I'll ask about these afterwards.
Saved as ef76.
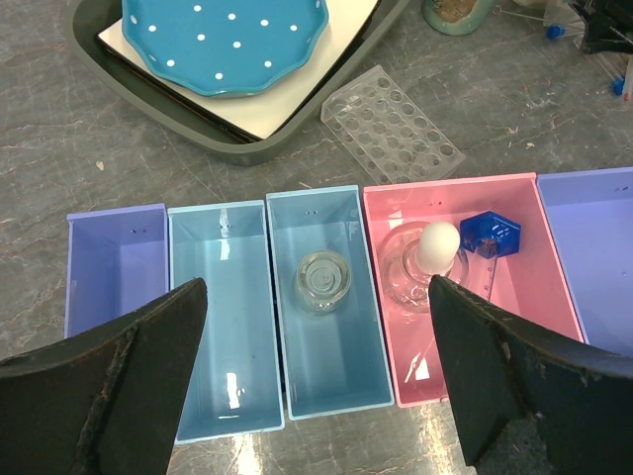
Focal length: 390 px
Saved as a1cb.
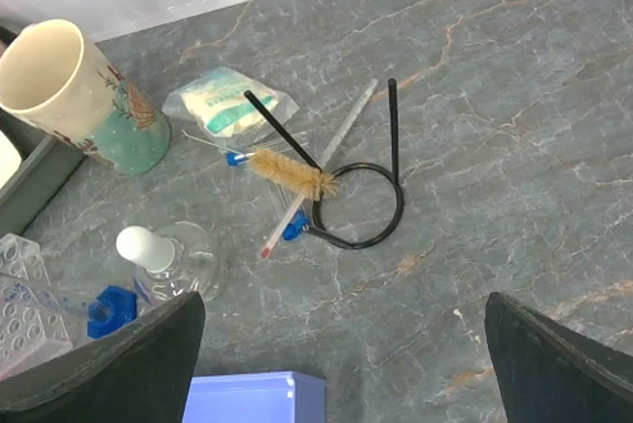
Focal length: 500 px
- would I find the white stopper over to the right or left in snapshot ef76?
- right
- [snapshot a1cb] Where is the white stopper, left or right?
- left
